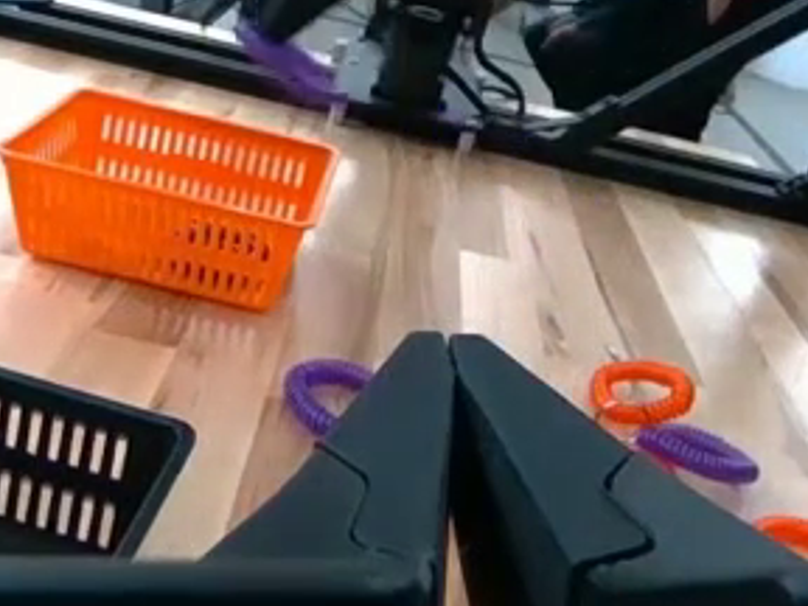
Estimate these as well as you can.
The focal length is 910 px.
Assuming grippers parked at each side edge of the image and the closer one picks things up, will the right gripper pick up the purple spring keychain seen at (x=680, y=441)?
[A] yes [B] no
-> [A] yes
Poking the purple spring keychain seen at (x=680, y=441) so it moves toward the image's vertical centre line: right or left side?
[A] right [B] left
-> [A] right
